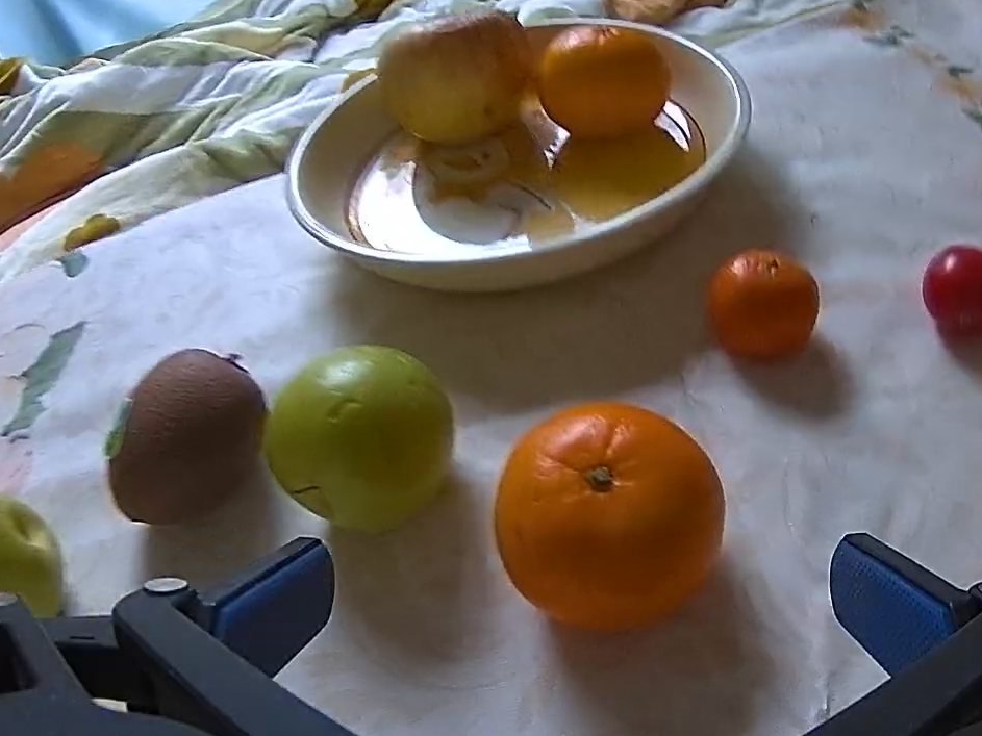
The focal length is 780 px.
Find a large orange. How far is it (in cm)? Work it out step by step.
Location: (602, 83)
Edge pixels: (538, 81), (671, 81)
Size in pixels = 671 - 538 = 133 px
Real size: about 5.6 cm
Distance = focal length * real size / size in pixels = 780 * 5.6 / 133 = 32.8 cm
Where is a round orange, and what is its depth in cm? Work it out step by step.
Location: (608, 497)
Edge pixels: (496, 496), (721, 537)
Size in pixels = sqrt((721 - 496)^2 + (537 - 496)^2) = 229 px
Real size: about 5.4 cm
Distance = focal length * real size / size in pixels = 780 * 5.4 / 229 = 18.4 cm
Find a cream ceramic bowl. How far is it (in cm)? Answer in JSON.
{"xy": [335, 149], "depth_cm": 33.8}
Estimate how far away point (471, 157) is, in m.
0.342
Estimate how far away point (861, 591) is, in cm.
12.1
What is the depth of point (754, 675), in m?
0.178
